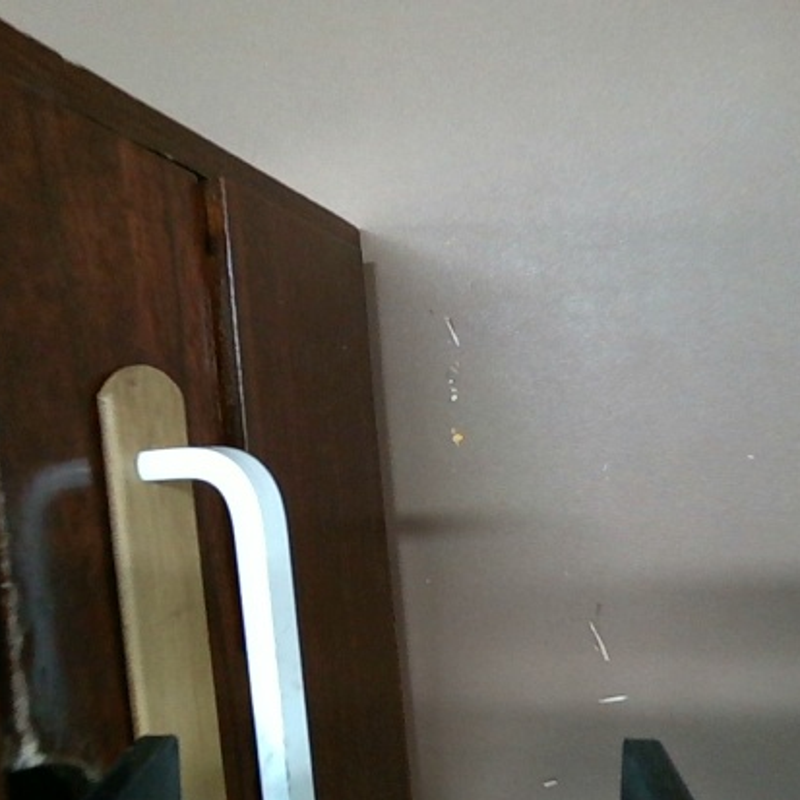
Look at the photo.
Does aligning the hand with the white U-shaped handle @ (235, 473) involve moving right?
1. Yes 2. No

2. No

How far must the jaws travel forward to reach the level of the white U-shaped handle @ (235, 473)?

10 mm

